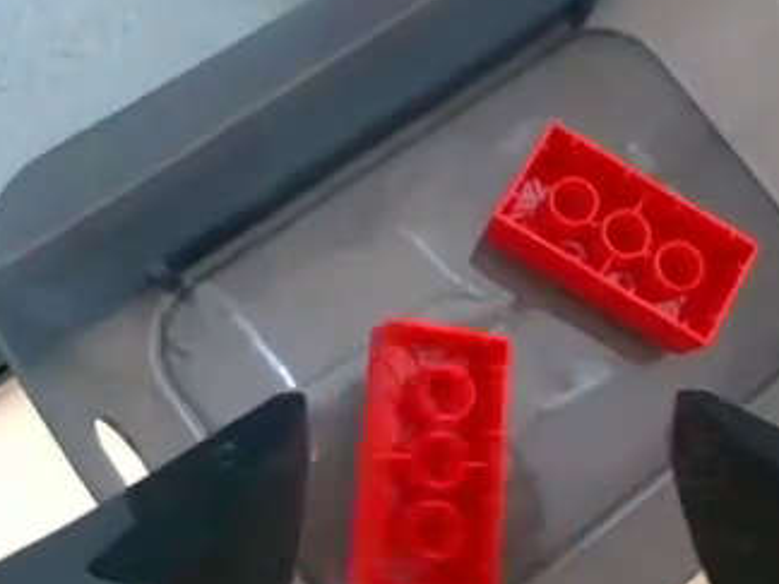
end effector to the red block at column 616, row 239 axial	9.5 cm
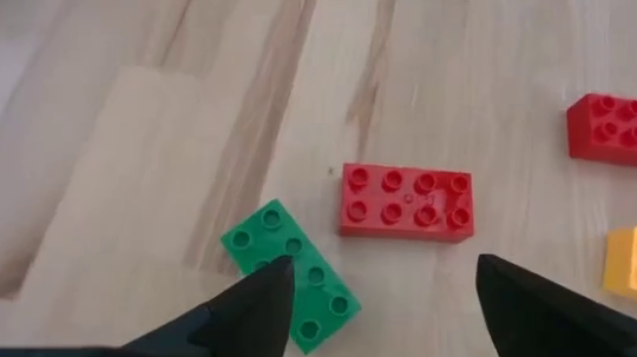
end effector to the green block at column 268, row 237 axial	5.8 cm
